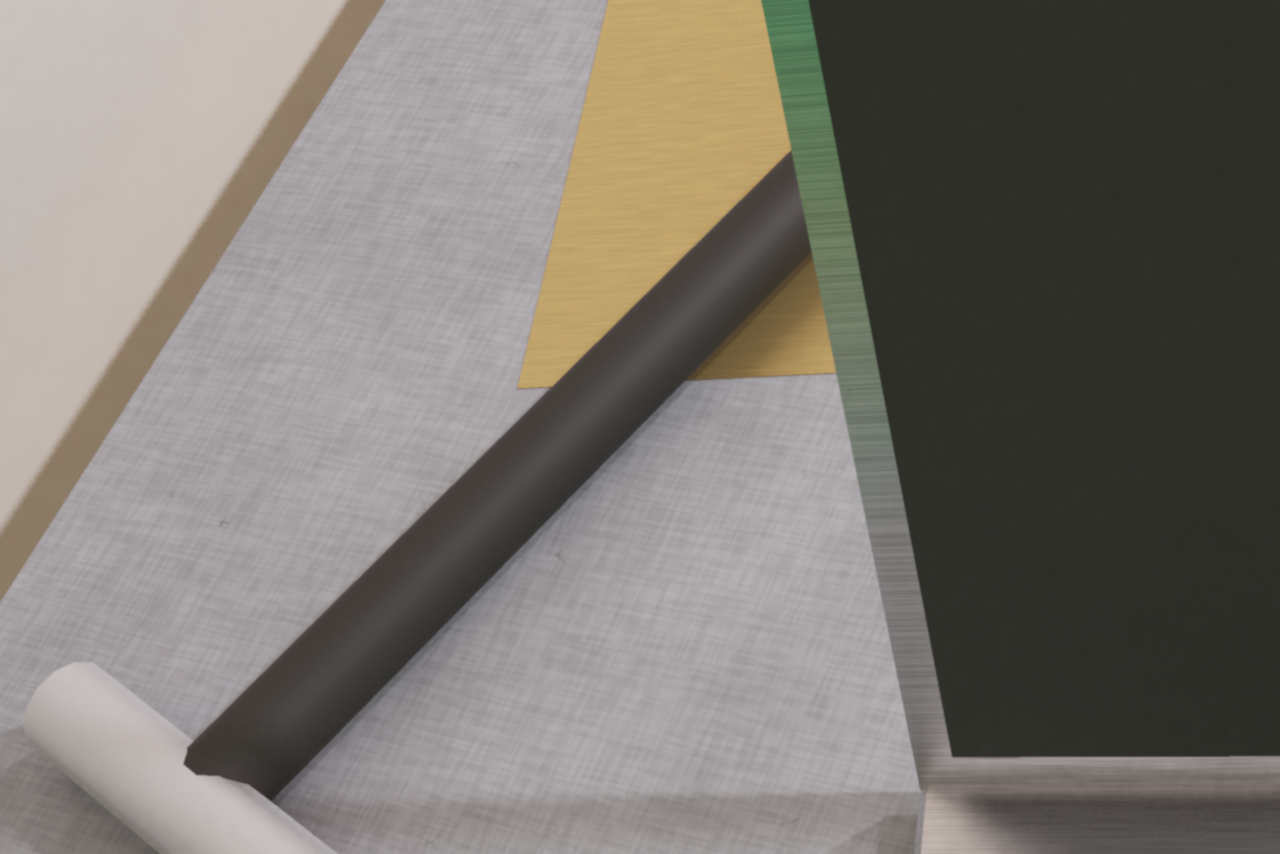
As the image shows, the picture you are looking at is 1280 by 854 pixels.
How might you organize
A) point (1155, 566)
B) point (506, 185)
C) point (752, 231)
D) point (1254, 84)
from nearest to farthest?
point (1254, 84) < point (1155, 566) < point (752, 231) < point (506, 185)

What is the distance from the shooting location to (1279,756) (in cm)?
55.6

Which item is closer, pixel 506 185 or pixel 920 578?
pixel 920 578

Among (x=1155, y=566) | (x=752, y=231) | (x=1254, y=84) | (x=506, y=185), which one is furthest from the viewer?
(x=506, y=185)

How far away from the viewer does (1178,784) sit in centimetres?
56.8

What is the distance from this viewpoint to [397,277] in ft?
2.479

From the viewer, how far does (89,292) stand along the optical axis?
2.727ft

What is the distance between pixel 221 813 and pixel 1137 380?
0.250m

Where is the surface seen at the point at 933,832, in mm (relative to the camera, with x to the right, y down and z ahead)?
(67, 92, 576)

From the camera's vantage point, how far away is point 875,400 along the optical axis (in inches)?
20.52

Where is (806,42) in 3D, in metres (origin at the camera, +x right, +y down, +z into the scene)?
(0.031, -0.072, 0.474)

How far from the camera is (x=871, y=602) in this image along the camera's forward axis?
636 millimetres

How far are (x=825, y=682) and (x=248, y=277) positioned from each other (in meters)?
0.247

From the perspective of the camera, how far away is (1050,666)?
55.4 cm

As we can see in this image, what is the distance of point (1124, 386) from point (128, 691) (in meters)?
0.284

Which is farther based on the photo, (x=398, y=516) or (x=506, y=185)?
(x=506, y=185)

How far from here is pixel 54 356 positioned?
2.692ft

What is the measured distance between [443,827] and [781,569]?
0.108m

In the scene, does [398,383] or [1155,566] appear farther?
[398,383]

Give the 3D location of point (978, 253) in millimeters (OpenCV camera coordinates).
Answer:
(66, -34, 494)

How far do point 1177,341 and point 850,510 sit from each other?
0.172 meters

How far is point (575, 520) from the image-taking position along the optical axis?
67.8 cm

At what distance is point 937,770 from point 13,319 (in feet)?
1.189
